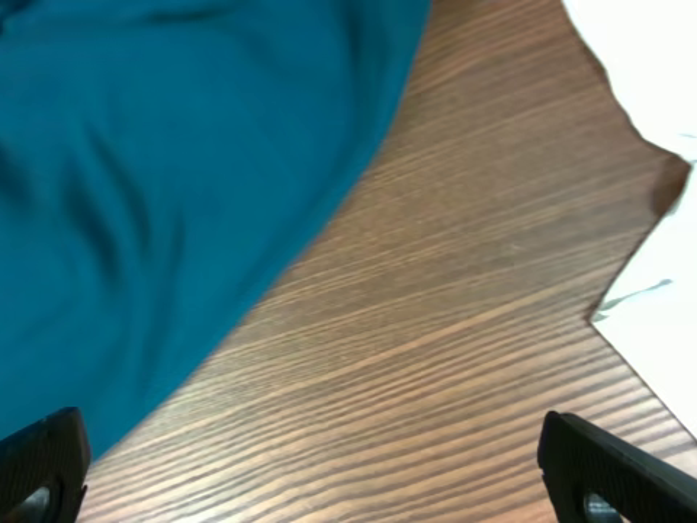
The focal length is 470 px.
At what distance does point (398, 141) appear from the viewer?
250mm

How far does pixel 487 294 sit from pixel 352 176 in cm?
9.5

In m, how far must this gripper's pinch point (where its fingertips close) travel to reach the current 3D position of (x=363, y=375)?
0.168

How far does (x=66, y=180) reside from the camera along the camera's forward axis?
0.259m

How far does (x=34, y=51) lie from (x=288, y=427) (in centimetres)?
25.7

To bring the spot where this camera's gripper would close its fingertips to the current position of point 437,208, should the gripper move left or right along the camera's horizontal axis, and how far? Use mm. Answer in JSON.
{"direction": "right", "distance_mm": 52}

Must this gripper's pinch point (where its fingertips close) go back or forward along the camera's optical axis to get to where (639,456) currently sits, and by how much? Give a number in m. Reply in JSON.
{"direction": "back", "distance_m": 0.020}

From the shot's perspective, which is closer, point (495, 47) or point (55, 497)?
point (55, 497)

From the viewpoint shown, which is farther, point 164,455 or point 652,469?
point 164,455

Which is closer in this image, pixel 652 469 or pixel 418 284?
pixel 652 469

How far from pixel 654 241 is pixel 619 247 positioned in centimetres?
1.6

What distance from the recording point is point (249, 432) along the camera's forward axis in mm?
265

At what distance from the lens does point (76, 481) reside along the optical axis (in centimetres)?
8.7

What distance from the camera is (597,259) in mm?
250

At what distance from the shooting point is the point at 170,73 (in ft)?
0.827

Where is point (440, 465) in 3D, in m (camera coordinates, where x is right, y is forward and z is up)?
(0.050, 0.261, -0.112)

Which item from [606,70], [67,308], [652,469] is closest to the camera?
[652,469]

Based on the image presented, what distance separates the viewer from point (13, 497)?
0.069 metres

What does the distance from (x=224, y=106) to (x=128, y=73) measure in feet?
0.190

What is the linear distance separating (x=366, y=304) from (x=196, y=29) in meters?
0.175

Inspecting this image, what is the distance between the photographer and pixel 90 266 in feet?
0.860

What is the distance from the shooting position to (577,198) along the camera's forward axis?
0.248 m

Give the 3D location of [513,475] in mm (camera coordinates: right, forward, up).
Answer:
(89, 259, -116)

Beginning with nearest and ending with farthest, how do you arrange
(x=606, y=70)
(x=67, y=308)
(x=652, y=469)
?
(x=652, y=469) → (x=606, y=70) → (x=67, y=308)

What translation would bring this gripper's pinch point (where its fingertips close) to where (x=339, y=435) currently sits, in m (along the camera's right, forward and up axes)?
(0.000, 0.167, -0.062)

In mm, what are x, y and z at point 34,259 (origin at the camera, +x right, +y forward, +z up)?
(-184, 264, 1)

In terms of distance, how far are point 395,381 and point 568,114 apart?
166 mm
